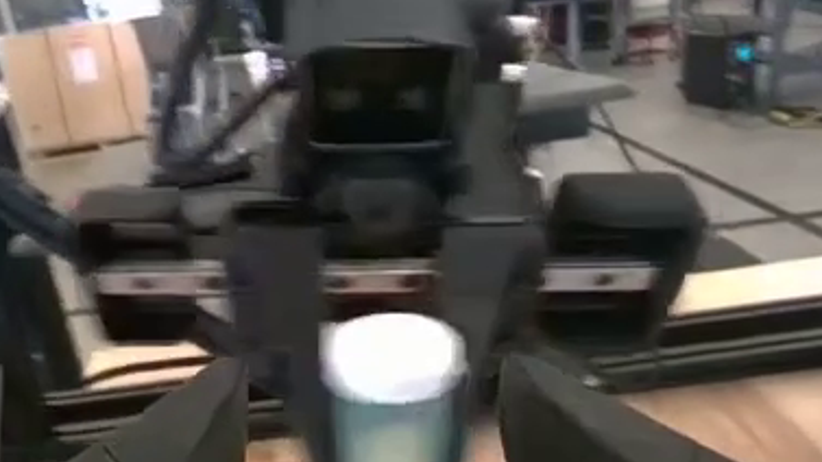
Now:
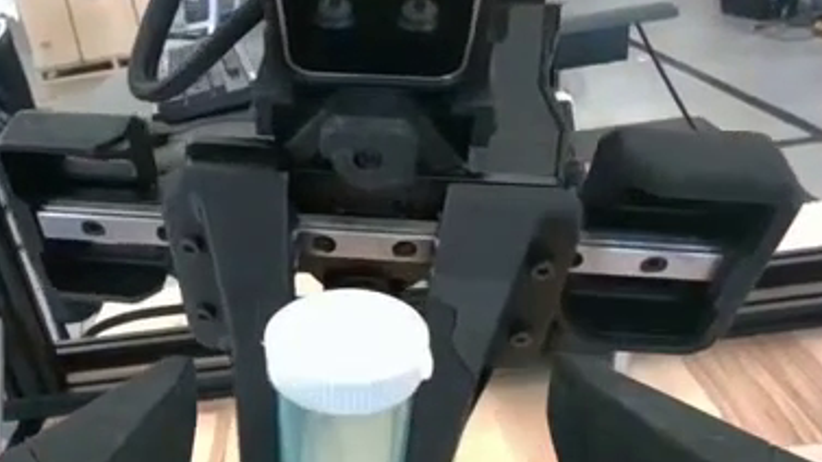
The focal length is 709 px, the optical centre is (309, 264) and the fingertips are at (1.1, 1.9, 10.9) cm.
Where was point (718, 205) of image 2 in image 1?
[648, 231]
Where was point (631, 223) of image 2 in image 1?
[585, 249]
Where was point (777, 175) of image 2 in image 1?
[687, 202]
